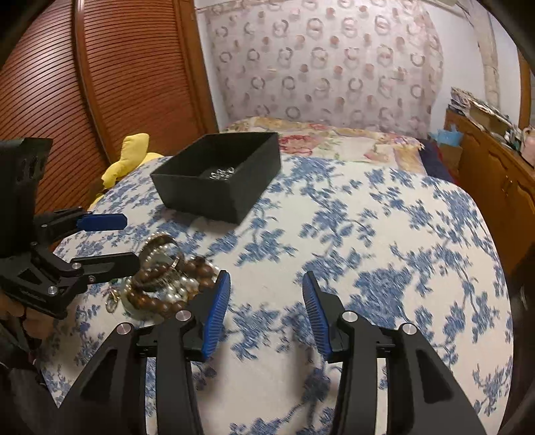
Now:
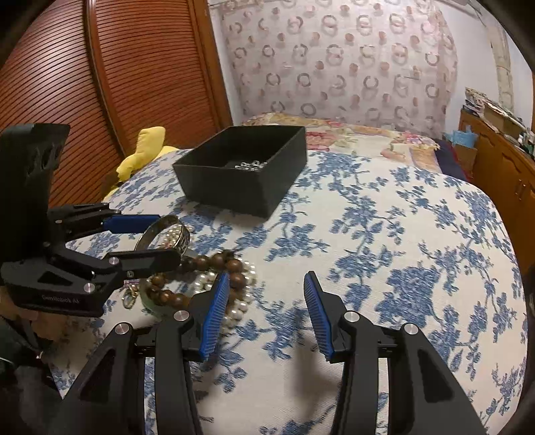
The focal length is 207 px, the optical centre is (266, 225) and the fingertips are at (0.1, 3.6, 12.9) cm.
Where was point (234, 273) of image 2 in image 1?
[204, 278]
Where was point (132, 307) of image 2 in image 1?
[114, 311]
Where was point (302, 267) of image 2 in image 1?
[269, 271]
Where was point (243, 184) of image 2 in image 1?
[216, 192]
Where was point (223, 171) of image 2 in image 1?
[197, 180]
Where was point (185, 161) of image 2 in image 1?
[162, 171]
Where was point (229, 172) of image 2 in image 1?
[203, 181]
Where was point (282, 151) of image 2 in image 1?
[252, 159]
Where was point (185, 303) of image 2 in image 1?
[160, 307]
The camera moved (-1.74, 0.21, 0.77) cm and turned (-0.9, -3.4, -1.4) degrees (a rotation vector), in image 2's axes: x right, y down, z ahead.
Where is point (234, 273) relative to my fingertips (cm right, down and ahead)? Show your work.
Same point in image 1: (204, 278)
Lens distortion: too large to triangulate
Depth ≈ 14.4 cm
Right of the camera = (x − centre x) × depth / focal length = (234 − 266) × 14.4 / 207 = -2.2 cm
Down from the camera = (y − centre y) × depth / focal length = (273 − 225) × 14.4 / 207 = 3.3 cm
From the fingertips = (right, down, depth) − fingertips = (-2.2, 3.3, 14.4) − (0.1, 3.6, 12.9) = (-2.3, -0.3, 1.5) cm
Would the fingertips close on that exact spot? no
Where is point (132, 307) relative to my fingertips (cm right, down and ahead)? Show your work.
Same point in image 1: (114, 311)
Lens distortion: too large to triangulate
Depth ≈ 15.8 cm
Right of the camera ≈ -13.0 cm
Down from the camera ≈ 7.9 cm
From the fingertips = (right, down, depth) − fingertips = (-13.0, 7.9, 15.8) − (0.1, 3.6, 12.9) = (-13.1, 4.3, 2.9) cm
Would the fingertips close on that exact spot? no
